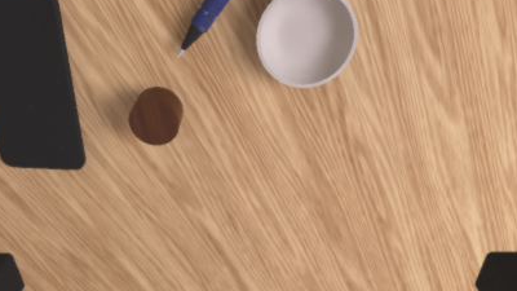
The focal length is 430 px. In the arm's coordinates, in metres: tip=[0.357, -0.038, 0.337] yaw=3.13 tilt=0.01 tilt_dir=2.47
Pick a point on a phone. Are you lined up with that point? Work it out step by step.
Phone: at (22, 73)
Where the gripper would land: (245, 3)
Error right in the image ~ -0.185 m
Error up in the image ~ -0.052 m
Image right, in the arm's axes = (cos(yaw), sin(yaw)) = (cos(3.13), sin(3.13)) = (-1.000, 0.012)
Image up, in the arm's axes = (-sin(yaw), cos(yaw)) = (-0.012, -1.000)
Move = error right * image right + error up * image up = -0.185 * (-1.000, 0.012) + (-0.052) * (-0.012, -1.000) = (0.186, 0.050) m
Goal = tip + move = (0.357, -0.038) + (0.186, 0.050) = (0.543, 0.012) m
Length of the move = sqrt(0.186**2 + 0.050**2) = 0.193 m
Lined up (within 0.02 m)? 0.193 >= 0.02, so no
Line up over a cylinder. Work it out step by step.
Cylinder: at (157, 115)
Where the gripper would land: (245, 3)
Error right in the image ~ -0.075 m
Error up in the image ~ -0.081 m
Image right, in the arm's axes = (cos(yaw), sin(yaw)) = (cos(3.13), sin(3.13)) = (-1.000, 0.012)
Image up, in the arm's axes = (-sin(yaw), cos(yaw)) = (-0.012, -1.000)
Move = error right * image right + error up * image up = -0.075 * (-1.000, 0.012) + (-0.081) * (-0.012, -1.000) = (0.076, 0.080) m
Goal = tip + move = (0.357, -0.038) + (0.076, 0.080) = (0.433, 0.042) m
Length of the move = sqrt(0.076**2 + 0.080**2) = 0.110 m
Lined up to begin with (within 0.02 m)? 0.110 >= 0.02, so no
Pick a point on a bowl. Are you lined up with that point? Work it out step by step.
Bowl: at (306, 35)
Where the gripper would land: (245, 3)
Error right in the image ~ 0.048 m
Error up in the image ~ -0.023 m
Image right, in the arm's axes = (cos(yaw), sin(yaw)) = (cos(3.13), sin(3.13)) = (-1.000, 0.012)
Image up, in the arm's axes = (-sin(yaw), cos(yaw)) = (-0.012, -1.000)
Move = error right * image right + error up * image up = 0.048 * (-1.000, 0.012) + (-0.023) * (-0.012, -1.000) = (-0.048, 0.024) m
Goal = tip + move = (0.357, -0.038) + (-0.048, 0.024) = (0.309, -0.014) m
Length of the move = sqrt((-0.048)**2 + 0.024**2) = 0.054 m
Lined up (within 0.02 m)? 0.054 >= 0.02, so no
